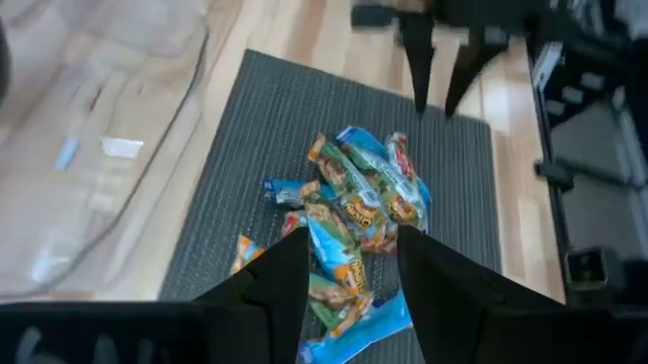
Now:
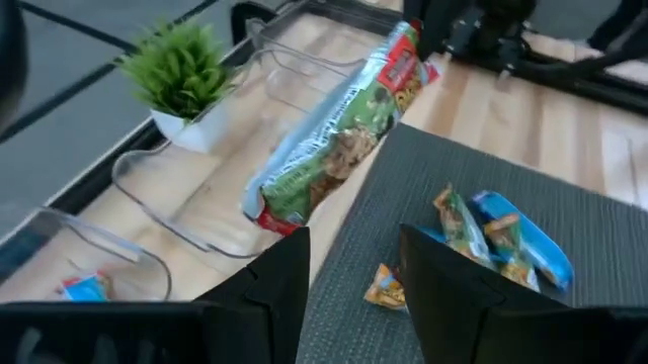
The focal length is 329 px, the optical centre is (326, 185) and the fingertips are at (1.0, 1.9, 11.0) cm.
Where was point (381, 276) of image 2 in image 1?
[242, 247]
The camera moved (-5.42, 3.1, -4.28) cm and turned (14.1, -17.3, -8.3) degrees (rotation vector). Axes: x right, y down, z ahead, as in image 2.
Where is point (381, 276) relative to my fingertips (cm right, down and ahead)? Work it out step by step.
Match in image 1: (242, 247)
Lens distortion: small
Without the rotation = (242, 247) rotated by (-14.1, 17.3, 8.3) degrees = (326, 327)
Disparity in x = 326 - 381 = -55 px
Pixels from centre = 326 - 326 = 0 px
Depth = (focal length * move right - pixels from centre * move ahead) / disparity = (329 * (-5.42) - 0 * (-4.28)) / (-55) = (-1783.18 - 0) / (-55) = -1783.18 / (-55) = 32.4 cm
Right of the camera = (x - centre x) * depth / focal length = (381 - 326) * 32.4 / 329 = 5.4 cm
Down from the camera = (y - centre y) * depth / focal length = (276 - 185) * 32.4 / 329 = 9.0 cm
Offset = (right, down, depth) - fingertips = (5.4, 9.0, 32.4) - (1.0, 1.9, 11.0) = (4.4, 7.1, 21.4) cm
Between the fingers? no
